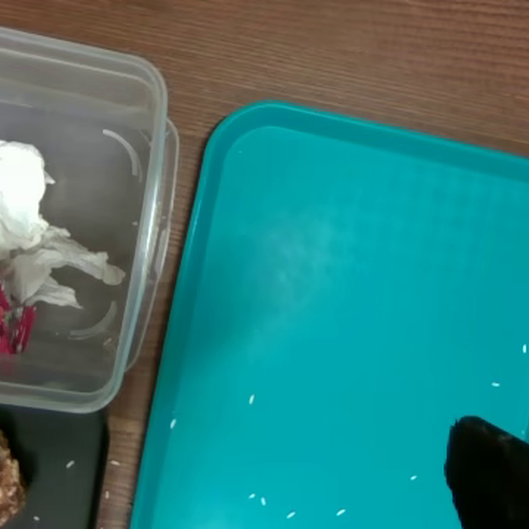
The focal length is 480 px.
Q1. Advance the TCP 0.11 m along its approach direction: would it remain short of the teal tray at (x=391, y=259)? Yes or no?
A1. Yes

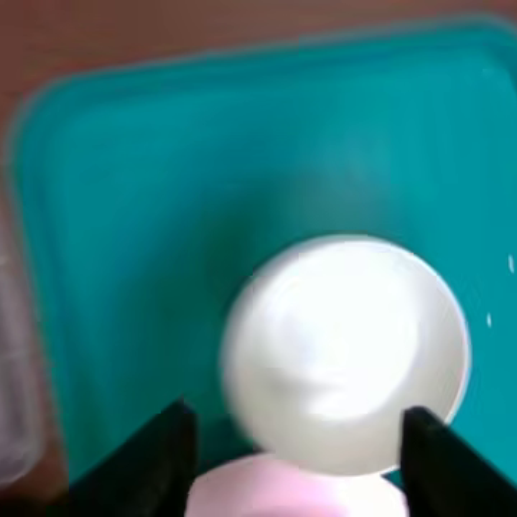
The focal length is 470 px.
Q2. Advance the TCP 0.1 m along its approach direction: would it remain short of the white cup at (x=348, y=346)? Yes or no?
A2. Yes

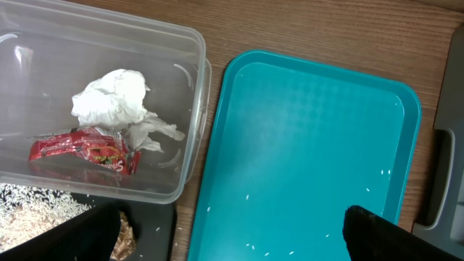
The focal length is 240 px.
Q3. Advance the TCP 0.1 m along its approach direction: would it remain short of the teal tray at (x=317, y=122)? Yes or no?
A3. Yes

